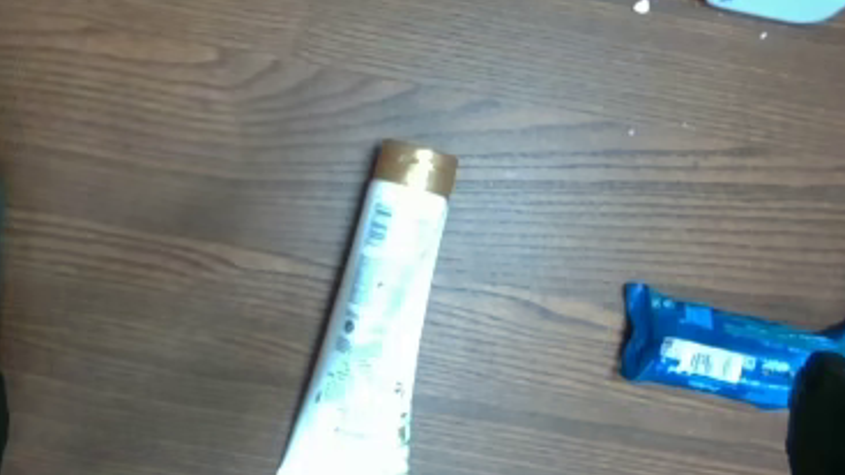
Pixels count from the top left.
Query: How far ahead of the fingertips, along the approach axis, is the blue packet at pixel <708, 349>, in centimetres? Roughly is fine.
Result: 28
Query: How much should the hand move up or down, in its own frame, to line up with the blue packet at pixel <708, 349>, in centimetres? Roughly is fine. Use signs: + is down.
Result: 25
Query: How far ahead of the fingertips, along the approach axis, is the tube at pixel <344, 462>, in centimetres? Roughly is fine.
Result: 23
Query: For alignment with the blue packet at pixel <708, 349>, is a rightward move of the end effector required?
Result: yes
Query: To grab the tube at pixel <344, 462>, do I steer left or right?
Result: left
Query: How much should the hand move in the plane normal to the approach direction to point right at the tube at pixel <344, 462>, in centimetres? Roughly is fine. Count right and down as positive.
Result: -2, 29
